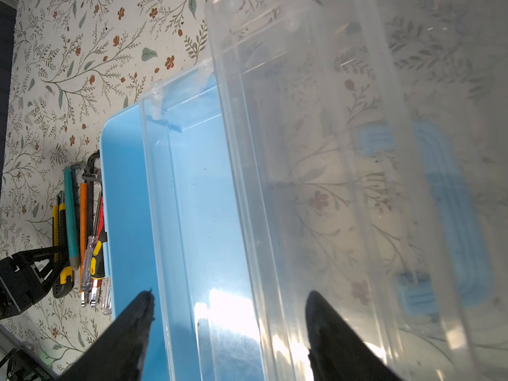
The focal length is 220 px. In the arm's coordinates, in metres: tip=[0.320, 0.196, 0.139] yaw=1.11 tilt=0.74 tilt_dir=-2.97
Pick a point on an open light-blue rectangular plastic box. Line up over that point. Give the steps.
Open light-blue rectangular plastic box: at (125, 207)
Spot straight below the gripper: (292, 248)
Gap right in the picture ~ -0.161 m
Gap up in the picture ~ 0.036 m
Picture right, in the arm's axes = (cos(yaw), sin(yaw)) = (cos(1.11), sin(1.11)) = (0.445, 0.896)
Picture up, in the arm's axes = (-sin(yaw), cos(yaw)) = (-0.896, 0.445)
Move = gap right * picture right + gap up * picture up = -0.161 * (0.445, 0.896) + 0.036 * (-0.896, 0.445) = (-0.104, -0.128) m
New position = tip + move = (0.320, 0.196) + (-0.104, -0.128) = (0.216, 0.068) m
Distance to move = sqrt((-0.104)**2 + (-0.128)**2) = 0.165 m
Lined up already (within 0.02 m)? 0.165 >= 0.02, so no
